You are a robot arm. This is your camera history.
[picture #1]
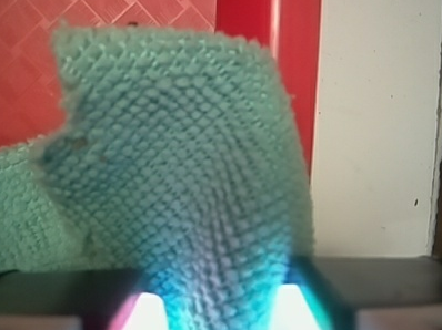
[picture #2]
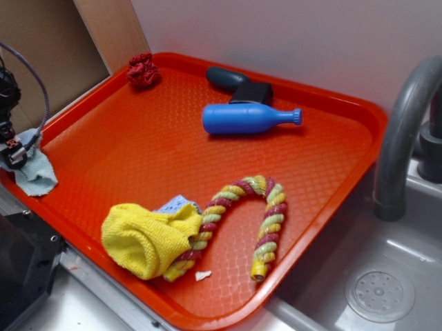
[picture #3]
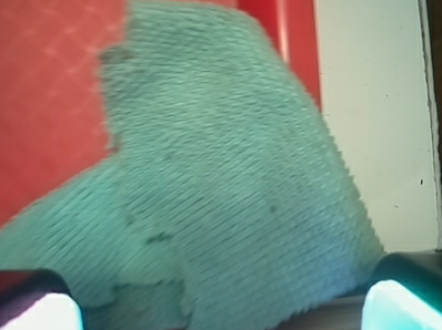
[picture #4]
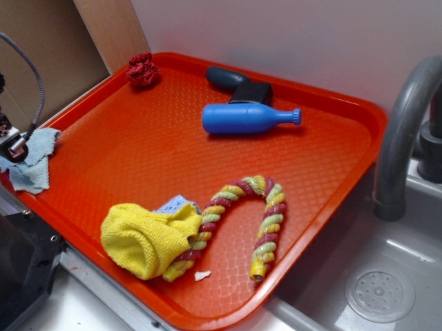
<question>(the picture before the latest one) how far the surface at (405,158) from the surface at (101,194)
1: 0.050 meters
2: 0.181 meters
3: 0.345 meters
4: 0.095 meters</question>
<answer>4</answer>
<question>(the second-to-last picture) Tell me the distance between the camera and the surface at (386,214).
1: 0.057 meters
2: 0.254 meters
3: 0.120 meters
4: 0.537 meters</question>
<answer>3</answer>
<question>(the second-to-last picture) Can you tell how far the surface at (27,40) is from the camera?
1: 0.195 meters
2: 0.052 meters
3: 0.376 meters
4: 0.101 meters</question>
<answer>4</answer>
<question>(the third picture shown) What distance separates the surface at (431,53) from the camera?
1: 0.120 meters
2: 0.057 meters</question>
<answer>1</answer>
